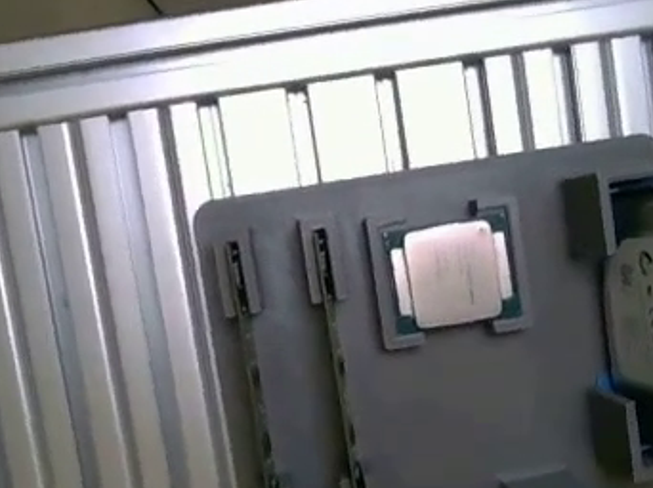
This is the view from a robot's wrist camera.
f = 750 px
### Let me know the depth of the gray holder @ 443,437. Give it in mm.
333

### what's the real distance the ram @ 342,387 to pixel 606,378
Give it in mm.
119

### How far does the ram @ 342,387 lie from the point of view of this shot (mm)?
324

